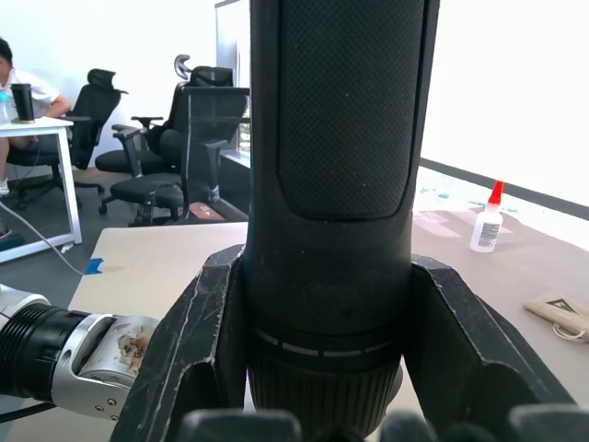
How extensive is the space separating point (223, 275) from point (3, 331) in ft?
0.72

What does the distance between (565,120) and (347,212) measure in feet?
3.20

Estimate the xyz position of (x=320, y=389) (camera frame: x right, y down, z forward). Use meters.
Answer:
(0.005, 0.036, 0.076)

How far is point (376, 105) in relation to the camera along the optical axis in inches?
2.41

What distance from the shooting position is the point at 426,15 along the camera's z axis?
62mm

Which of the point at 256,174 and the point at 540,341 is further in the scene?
the point at 540,341

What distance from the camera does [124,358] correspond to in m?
0.21

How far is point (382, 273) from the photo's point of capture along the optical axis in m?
0.07

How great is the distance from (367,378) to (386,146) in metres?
0.05

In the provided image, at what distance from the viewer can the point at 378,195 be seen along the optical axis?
65 millimetres

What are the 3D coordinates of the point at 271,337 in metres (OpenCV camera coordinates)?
(-0.006, 0.025, 0.076)

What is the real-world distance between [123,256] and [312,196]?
49.8cm

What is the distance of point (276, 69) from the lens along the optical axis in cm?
6.0

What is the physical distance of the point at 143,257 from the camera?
501mm

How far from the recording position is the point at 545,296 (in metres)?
0.46

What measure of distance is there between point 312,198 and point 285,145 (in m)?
0.01

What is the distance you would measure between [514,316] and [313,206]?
1.503 feet

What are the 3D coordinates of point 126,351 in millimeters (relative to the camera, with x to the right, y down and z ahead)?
(-103, 80, 217)

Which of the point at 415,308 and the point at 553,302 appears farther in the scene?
the point at 553,302

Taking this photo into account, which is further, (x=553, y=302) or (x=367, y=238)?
(x=553, y=302)

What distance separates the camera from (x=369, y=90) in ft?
0.20
